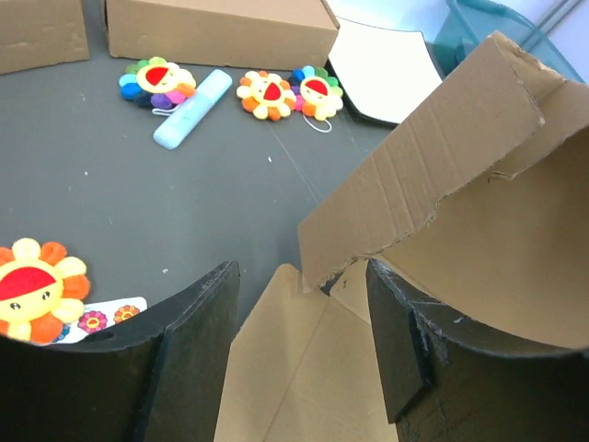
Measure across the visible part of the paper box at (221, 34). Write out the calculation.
Actual span ≈ 25.5 cm
Opposite edges: (109, 34), (336, 34)
Apparent span = 336 − 109 = 227 px
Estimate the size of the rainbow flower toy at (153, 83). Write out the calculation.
Actual span ≈ 6.8 cm
Opposite edges: (125, 70), (186, 98)
Apparent span = √((186 − 125)² + (98 − 70)²) = 67 px
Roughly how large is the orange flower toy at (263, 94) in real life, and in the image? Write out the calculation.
Actual span ≈ 6.7 cm
Opposite edges: (236, 93), (294, 97)
Apparent span = √((294 − 236)² + (97 − 93)²) = 58 px
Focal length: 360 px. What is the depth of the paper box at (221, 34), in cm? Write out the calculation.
Distance = focal length × actual span / apparent span = 360 × 25.5 / 227 = 40.4 cm
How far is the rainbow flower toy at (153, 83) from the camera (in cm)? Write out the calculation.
Distance = focal length × actual span / apparent span = 360 × 6.8 / 67 = 36.5 cm
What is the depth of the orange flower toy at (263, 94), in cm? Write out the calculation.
Distance = focal length × actual span / apparent span = 360 × 6.7 / 58 = 41.6 cm
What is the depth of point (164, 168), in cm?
32.2
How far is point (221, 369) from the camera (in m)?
0.119
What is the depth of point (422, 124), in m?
0.193
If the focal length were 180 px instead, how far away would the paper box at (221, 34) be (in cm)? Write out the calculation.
Distance = focal length × actual span / apparent span = 180 × 25.5 / 227 = 20.2 cm
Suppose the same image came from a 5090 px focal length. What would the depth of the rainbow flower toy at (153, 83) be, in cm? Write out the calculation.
Distance = focal length × actual span / apparent span = 5090 × 6.8 / 67 = 516.6 cm
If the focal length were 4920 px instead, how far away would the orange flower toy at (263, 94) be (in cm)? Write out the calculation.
Distance = focal length × actual span / apparent span = 4920 × 6.7 / 58 = 568.3 cm
